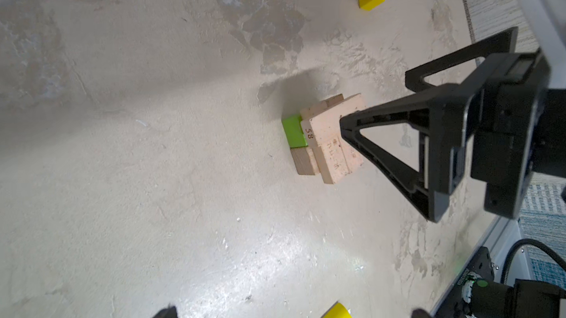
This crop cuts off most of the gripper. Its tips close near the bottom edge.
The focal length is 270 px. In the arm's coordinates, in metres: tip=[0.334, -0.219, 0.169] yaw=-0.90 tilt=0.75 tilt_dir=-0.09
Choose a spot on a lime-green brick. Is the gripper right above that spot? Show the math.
Lime-green brick: at (291, 123)
Where the gripper would land: (189, 219)
Gap right in the picture ≈ 0.094 m
Gap up in the picture ≈ 0.082 m
Picture right, in the arm's axes = (cos(yaw), sin(yaw)) = (cos(-0.90), sin(-0.90)) = (0.622, -0.783)
Picture up, in the arm's axes = (-sin(yaw), cos(yaw)) = (0.783, 0.622)
Move = gap right × picture right + gap up × picture up = 0.094 × (0.622, -0.783) + 0.082 × (0.783, 0.622) = (0.123, -0.023) m
Goal = tip + move = (0.334, -0.219) + (0.123, -0.023) = (0.457, -0.242) m
Distance to move = √(0.123² + (-0.023)²) = 0.125 m
Lined up (within 0.02 m)? 0.125 ≥ 0.02, so no
